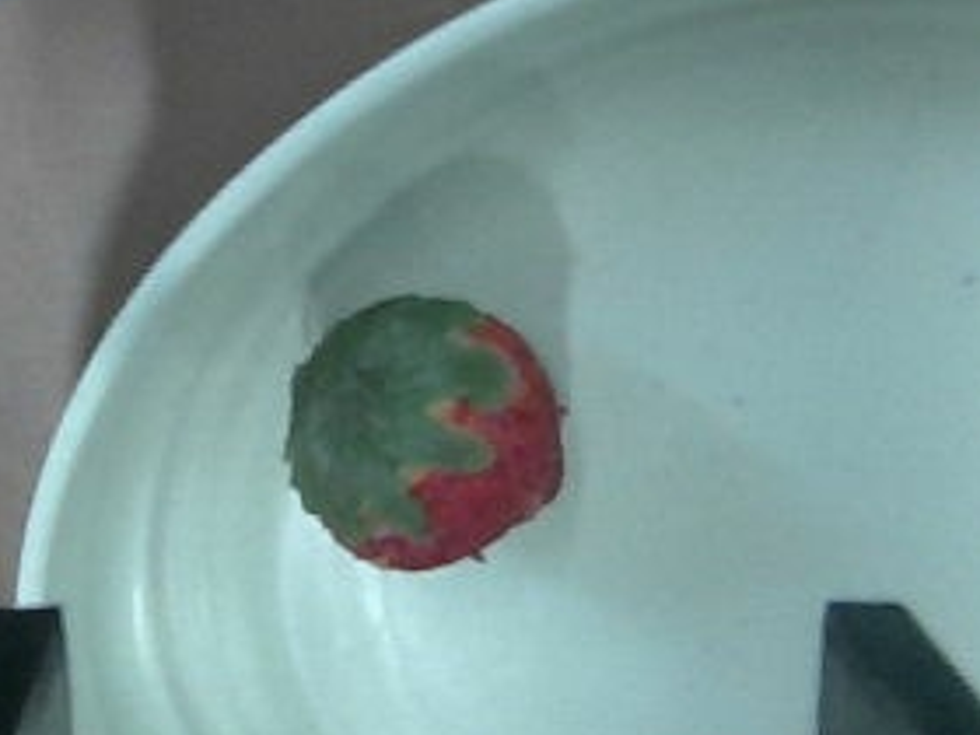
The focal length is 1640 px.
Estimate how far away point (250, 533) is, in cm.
20.7
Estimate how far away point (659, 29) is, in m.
0.168
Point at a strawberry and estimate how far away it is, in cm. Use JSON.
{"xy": [421, 435], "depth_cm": 17.6}
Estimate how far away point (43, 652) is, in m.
0.138
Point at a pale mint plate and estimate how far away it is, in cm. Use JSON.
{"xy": [950, 243], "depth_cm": 19.0}
